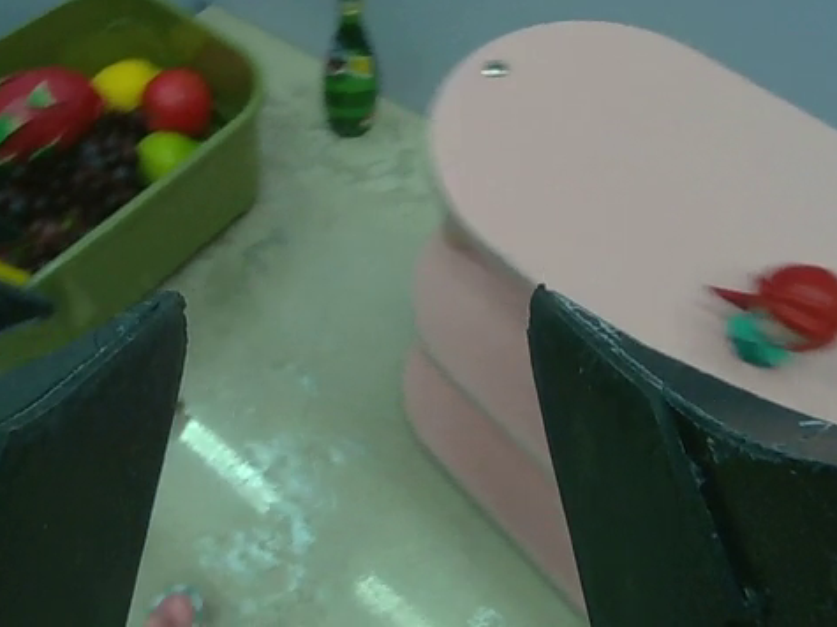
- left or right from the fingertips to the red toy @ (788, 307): right
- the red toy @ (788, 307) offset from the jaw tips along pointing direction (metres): 0.061
